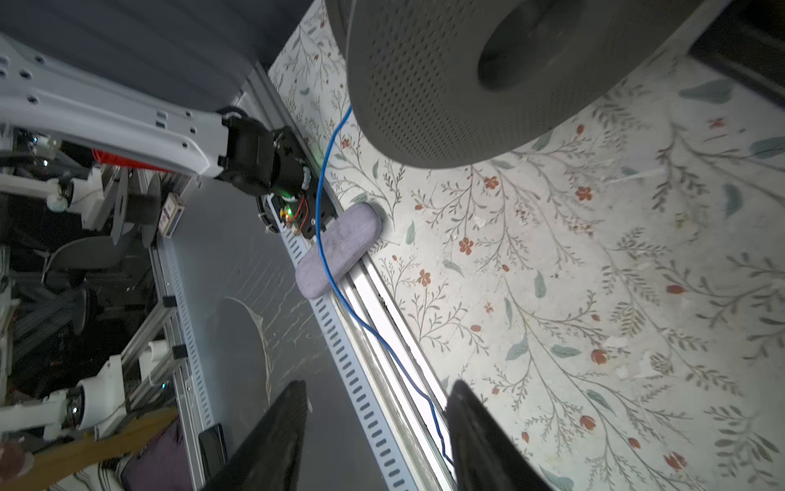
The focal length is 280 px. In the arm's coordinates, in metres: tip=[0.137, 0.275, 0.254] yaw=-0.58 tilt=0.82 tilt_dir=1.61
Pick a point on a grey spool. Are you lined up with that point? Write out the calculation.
Grey spool: pixel (467, 75)
Where the gripper would land if lowered straight down: (493, 322)
Gap right in the picture: about 0.026 m, ignoring height (the point only appears left of the landing spot because of the viewpoint)
Gap up in the picture: about 0.143 m
Picture right, in the arm's axes = (cos(yaw), sin(yaw)) = (cos(-0.58), sin(-0.58)) = (0.836, -0.548)
Picture up, in the arm's axes = (-sin(yaw), cos(yaw)) = (0.548, 0.836)
Move = gap right * picture right + gap up * picture up = 0.026 * (0.836, -0.548) + 0.143 * (0.548, 0.836) = (0.100, 0.105) m
New position = tip + move = (0.137, 0.275) + (0.100, 0.105) = (0.237, 0.380) m
Distance to move = sqrt(0.100^2 + 0.105^2) = 0.145 m
Lined up (within 0.02 m)? 0.145 >= 0.02, so no
